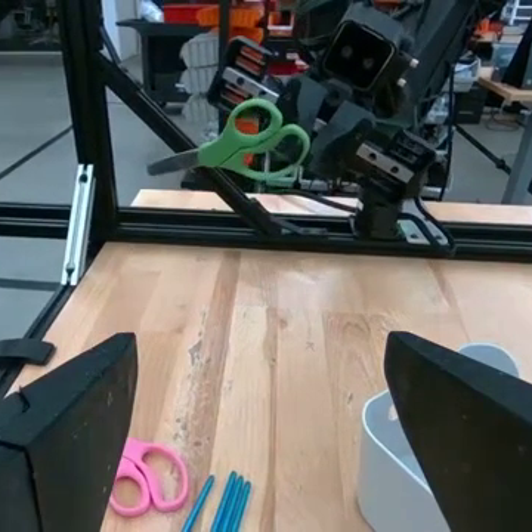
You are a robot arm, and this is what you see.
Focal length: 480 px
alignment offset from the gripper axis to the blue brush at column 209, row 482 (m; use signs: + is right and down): -0.015, +0.203
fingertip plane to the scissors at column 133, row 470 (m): 0.172
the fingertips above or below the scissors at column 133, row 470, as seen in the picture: above
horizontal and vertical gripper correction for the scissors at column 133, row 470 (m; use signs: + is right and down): -0.069, +0.198
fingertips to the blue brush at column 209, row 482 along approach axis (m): 0.167
